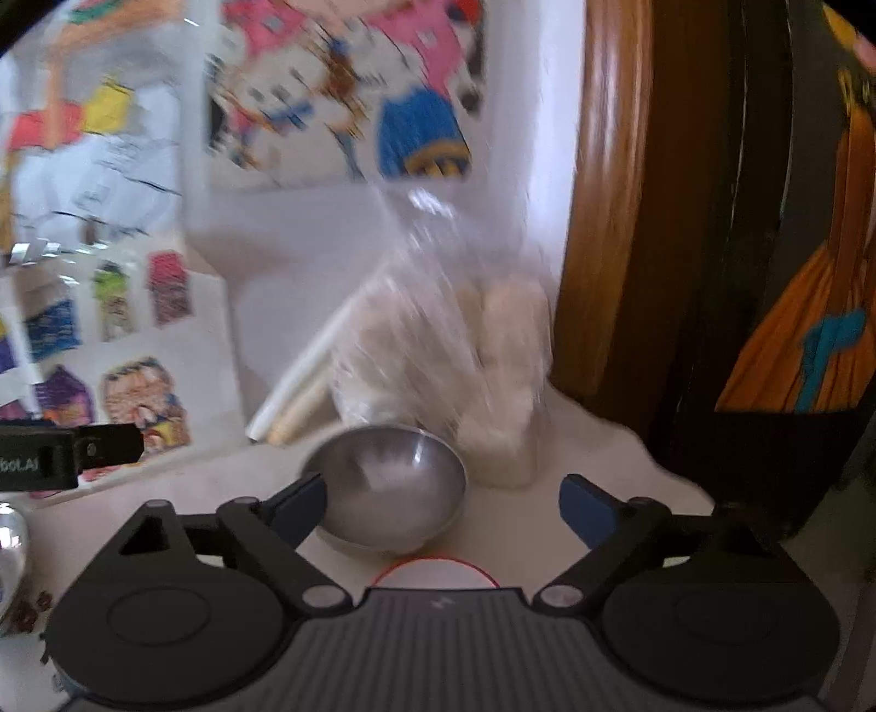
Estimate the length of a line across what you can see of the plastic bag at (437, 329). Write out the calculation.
Actual size ~ 16.7 cm
Opposite edges: (362, 296), (545, 378)
Apparent size = sqrt((545 - 362)**2 + (378 - 296)**2) = 201 px
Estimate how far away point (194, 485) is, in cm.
31.6
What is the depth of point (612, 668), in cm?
3.9
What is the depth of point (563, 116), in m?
0.361
